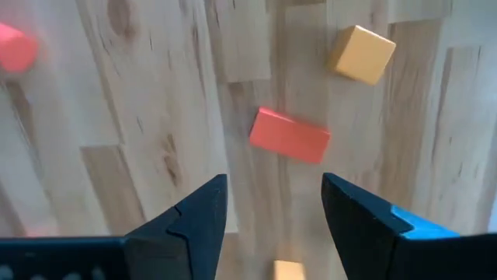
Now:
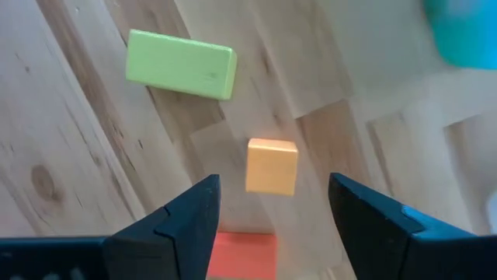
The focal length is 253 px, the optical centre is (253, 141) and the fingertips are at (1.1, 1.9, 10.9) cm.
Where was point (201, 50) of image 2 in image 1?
out of view
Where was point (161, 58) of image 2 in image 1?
out of view
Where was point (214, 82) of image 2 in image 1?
out of view
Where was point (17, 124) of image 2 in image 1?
out of view
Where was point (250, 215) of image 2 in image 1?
[312, 104]
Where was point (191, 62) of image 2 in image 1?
out of view
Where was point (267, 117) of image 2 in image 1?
[364, 13]
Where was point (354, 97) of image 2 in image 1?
[448, 19]
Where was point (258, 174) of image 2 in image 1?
[353, 55]
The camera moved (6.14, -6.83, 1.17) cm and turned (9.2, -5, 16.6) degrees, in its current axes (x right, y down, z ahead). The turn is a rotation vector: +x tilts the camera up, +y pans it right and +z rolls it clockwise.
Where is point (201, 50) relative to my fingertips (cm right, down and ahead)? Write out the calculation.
Match in image 1: out of view, so can't triangulate
Estimated depth ≈ 14.3 cm
Right of the camera = (x − centre x) × depth / focal length = (201 − 253) × 14.3 / 253 = -2.9 cm
Down from the camera = (y − centre y) × depth / focal length = (50 − 141) × 14.3 / 253 = -5.1 cm
From the fingertips = (right, down, depth) − fingertips = (-2.9, -5.1, 14.3) − (1.1, 1.9, 10.9) = (-4.0, -7.0, 3.4) cm
Between the fingers? no
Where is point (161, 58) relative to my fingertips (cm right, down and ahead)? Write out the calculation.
Match in image 1: out of view, so can't triangulate
Estimated depth ≈ 14.4 cm
Right of the camera = (x − centre x) × depth / focal length = (161 − 253) × 14.4 / 253 = -5.2 cm
Down from the camera = (y − centre y) × depth / focal length = (58 − 141) × 14.4 / 253 = -4.7 cm
From the fingertips = (right, down, depth) − fingertips = (-5.2, -4.7, 14.4) − (1.1, 1.9, 10.9) = (-6.3, -6.6, 3.5) cm
Between the fingers? no
